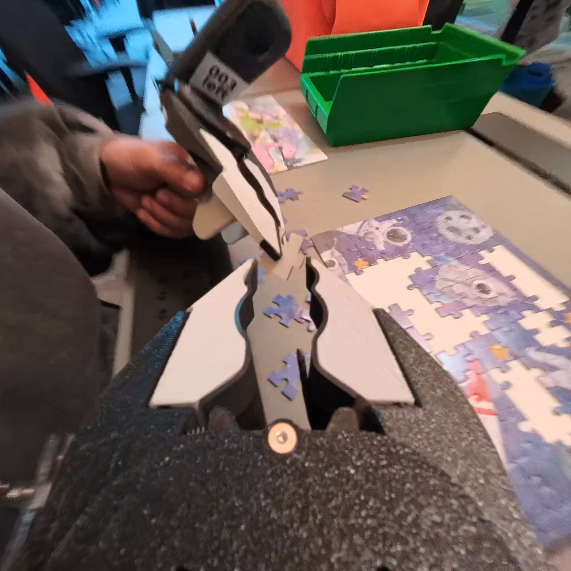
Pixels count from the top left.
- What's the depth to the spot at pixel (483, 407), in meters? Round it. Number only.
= 0.19
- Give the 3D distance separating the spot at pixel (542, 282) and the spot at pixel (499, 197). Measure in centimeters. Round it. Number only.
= 15
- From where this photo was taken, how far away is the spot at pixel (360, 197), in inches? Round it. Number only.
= 14
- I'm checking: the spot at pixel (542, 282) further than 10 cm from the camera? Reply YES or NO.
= YES.
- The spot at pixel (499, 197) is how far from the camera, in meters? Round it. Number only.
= 0.33
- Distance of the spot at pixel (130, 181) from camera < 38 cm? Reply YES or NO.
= YES.
